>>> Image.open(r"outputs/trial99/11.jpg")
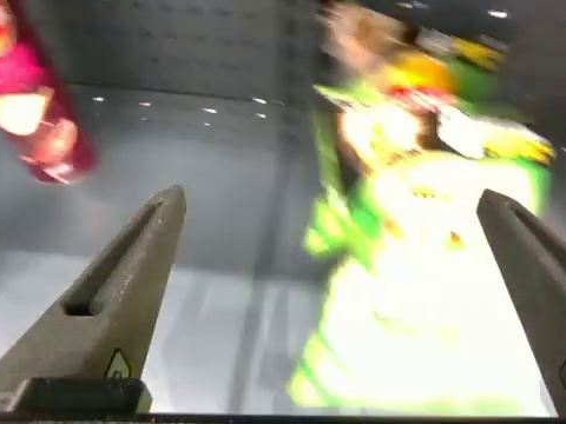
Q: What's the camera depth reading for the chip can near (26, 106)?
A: Around 34.6 centimeters.
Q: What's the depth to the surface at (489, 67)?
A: 34.9 centimeters.
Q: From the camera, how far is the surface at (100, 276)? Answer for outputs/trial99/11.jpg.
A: The depth is 8.5 centimeters.
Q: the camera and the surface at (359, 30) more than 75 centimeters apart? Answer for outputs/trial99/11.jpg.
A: no
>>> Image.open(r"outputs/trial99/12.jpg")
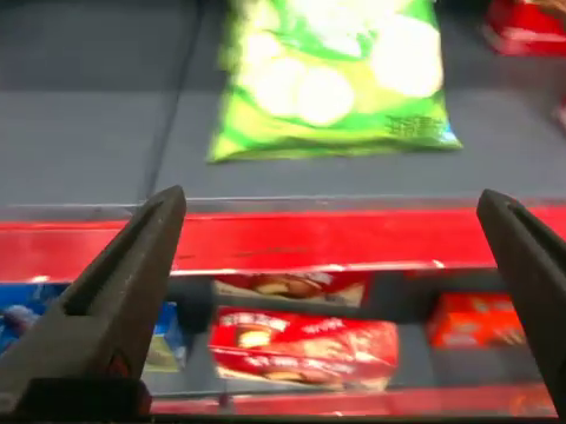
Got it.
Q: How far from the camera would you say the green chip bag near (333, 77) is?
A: About 23.7 centimeters from the camera.
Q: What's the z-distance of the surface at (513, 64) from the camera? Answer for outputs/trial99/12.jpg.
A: It's about 35.6 centimeters away.
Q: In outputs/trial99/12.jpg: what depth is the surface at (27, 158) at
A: Depth: 27.4 centimeters.
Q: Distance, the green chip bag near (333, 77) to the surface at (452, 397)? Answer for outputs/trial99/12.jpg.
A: approx 55.0 centimeters
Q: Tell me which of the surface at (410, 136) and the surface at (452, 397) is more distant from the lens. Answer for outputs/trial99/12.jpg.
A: The surface at (452, 397) is deeper.
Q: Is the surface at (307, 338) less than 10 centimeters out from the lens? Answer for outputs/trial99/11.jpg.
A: no
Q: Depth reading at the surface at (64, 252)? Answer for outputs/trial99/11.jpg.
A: Somewhere near 36.1 centimeters.
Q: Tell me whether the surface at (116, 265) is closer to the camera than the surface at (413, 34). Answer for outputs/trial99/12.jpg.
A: yes
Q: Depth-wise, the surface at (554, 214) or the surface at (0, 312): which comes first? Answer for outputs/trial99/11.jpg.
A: Should be the surface at (0, 312).
